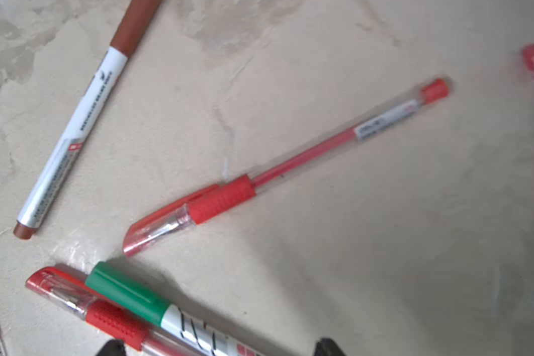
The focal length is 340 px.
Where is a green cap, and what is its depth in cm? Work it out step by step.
Position in the image: (109, 282)
Edges: (91, 272), (164, 313)
Size in the image = √((164 - 91)² + (313 - 272)²) = 84 px
Physical size ≈ 3.8 cm
Distance from the camera = focal length × physical size / size in the image = 340 × 3.8 / 84 = 15.4 cm
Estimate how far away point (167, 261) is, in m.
0.16
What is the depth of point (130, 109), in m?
0.17
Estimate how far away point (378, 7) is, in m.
0.15
